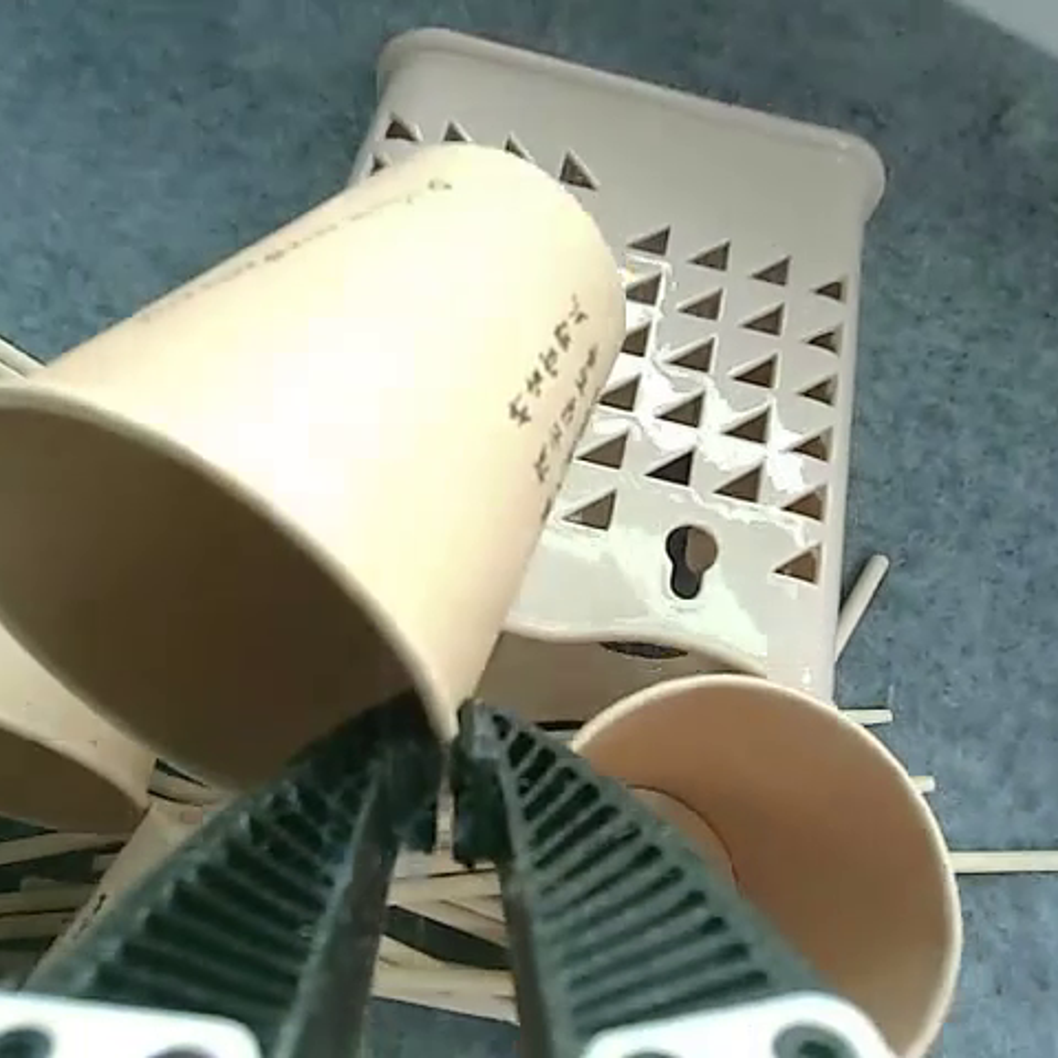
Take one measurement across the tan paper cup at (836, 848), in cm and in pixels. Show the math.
Real size: about 6.4 cm
Edges: (661, 683), (958, 963)
Size in pixels = sqrt((958 - 661)^2 + (963 - 683)^2) = 408 px
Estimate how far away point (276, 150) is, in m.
0.34
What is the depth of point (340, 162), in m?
0.34
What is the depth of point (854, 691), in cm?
29.0
